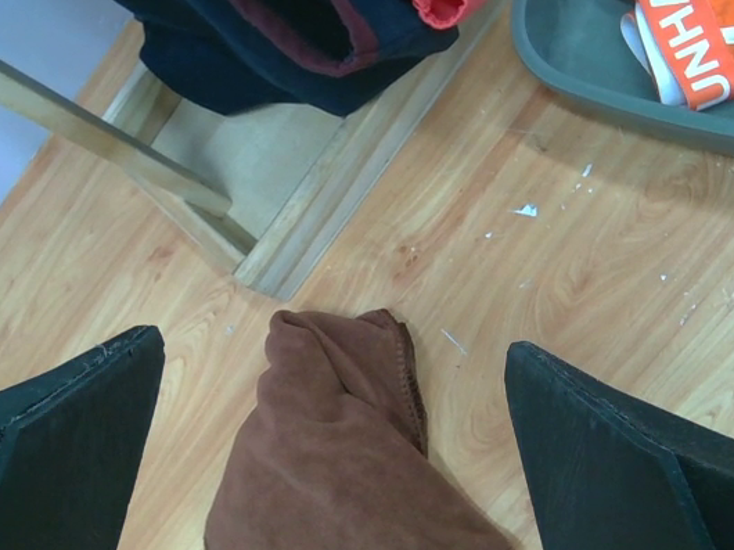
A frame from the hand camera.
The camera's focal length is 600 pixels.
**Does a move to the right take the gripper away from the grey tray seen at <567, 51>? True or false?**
false

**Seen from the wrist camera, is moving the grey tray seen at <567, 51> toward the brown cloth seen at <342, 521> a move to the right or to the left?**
left

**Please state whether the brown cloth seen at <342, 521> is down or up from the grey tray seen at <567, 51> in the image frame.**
down

